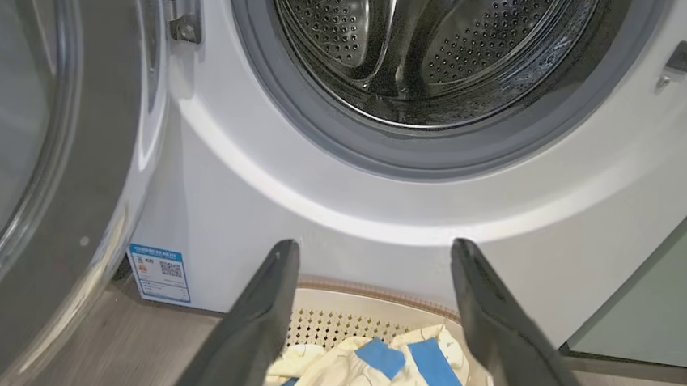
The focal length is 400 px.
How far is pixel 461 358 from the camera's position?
42.9cm

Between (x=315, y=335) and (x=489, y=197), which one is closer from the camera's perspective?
(x=489, y=197)

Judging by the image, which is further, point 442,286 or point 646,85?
point 442,286

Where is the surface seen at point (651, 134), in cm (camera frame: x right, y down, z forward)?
(27.8, -5.3, 33.0)

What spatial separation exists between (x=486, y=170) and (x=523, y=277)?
15.5 cm

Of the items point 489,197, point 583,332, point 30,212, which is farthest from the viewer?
point 583,332

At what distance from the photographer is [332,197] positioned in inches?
17.02

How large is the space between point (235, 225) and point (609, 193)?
0.392 m

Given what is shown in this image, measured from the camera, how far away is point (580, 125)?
0.342m

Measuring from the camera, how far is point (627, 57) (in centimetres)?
29.5

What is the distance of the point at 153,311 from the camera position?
60.8 centimetres

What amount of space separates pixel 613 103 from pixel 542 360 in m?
0.347

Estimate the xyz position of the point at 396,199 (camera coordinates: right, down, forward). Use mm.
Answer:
(57, 8, 424)

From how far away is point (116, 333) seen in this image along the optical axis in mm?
576

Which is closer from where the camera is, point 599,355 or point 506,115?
point 506,115

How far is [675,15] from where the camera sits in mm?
271

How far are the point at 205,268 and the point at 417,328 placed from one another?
0.281 metres

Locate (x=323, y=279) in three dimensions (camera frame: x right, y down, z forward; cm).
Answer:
(-2.5, 10.9, 49.7)

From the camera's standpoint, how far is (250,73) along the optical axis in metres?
0.357

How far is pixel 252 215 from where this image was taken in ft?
1.449

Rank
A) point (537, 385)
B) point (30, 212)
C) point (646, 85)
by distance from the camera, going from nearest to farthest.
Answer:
point (537, 385)
point (30, 212)
point (646, 85)

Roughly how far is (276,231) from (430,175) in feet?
0.600
